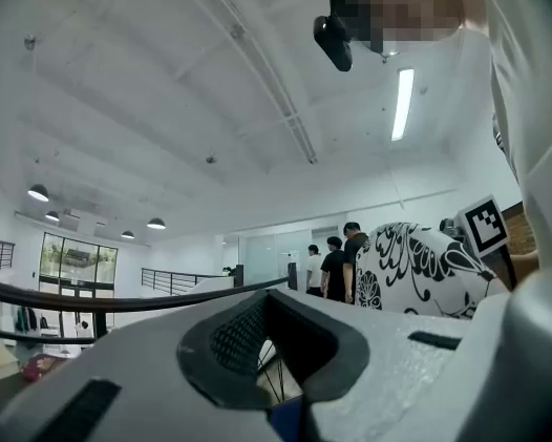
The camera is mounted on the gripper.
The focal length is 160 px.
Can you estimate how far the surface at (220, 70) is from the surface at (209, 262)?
roughly 4.55 meters
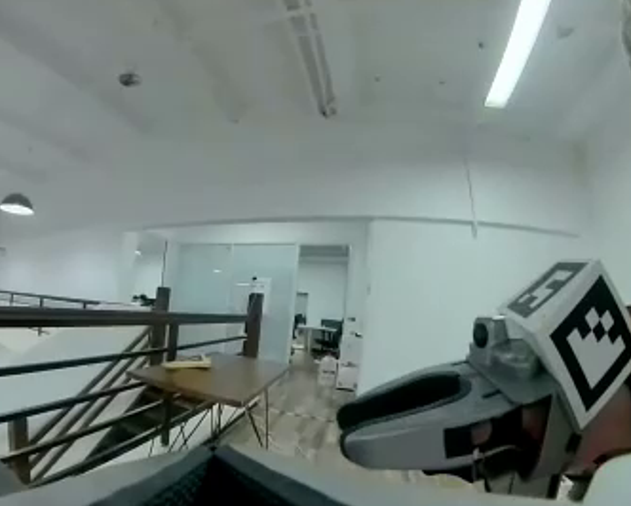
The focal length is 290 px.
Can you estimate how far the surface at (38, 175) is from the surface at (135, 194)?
roughly 2.64 meters
